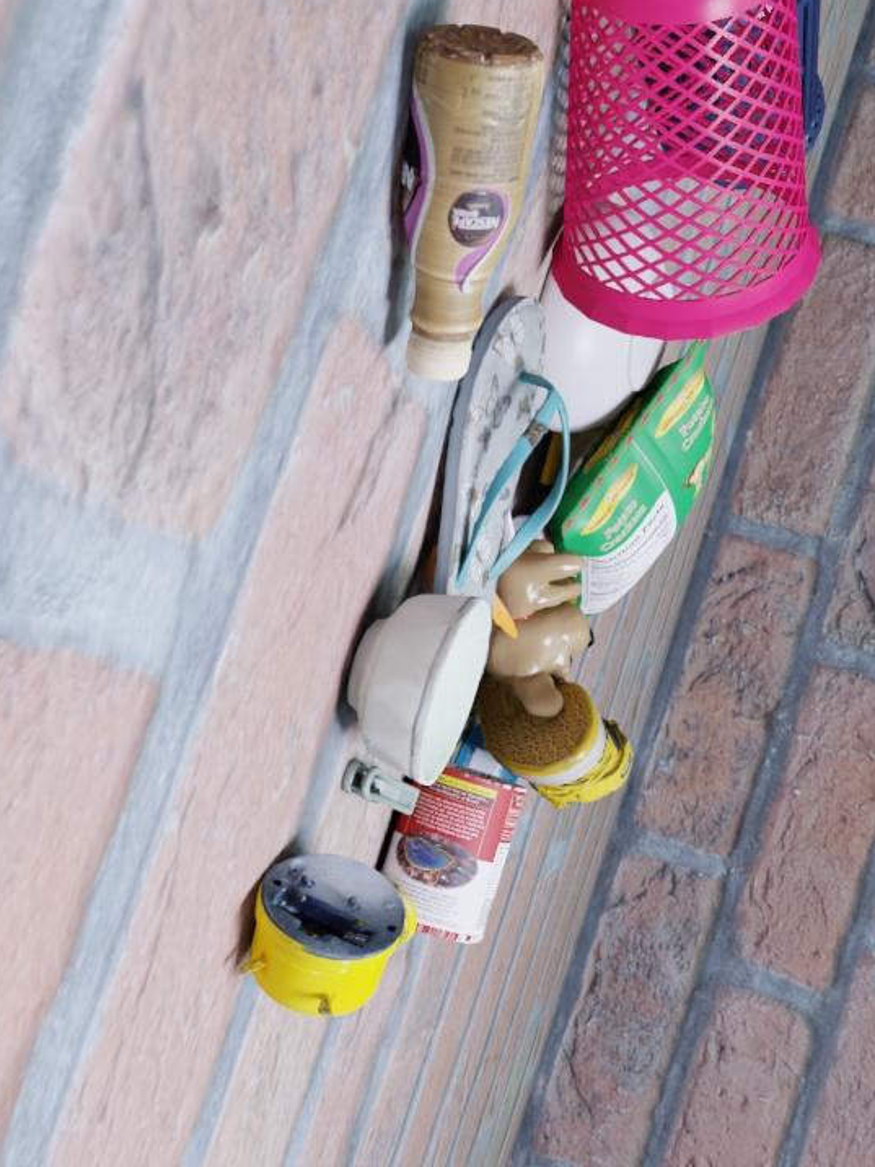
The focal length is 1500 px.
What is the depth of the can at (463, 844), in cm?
109.9
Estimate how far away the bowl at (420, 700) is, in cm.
89.2
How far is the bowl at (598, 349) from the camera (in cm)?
113.1
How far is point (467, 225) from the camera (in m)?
0.69
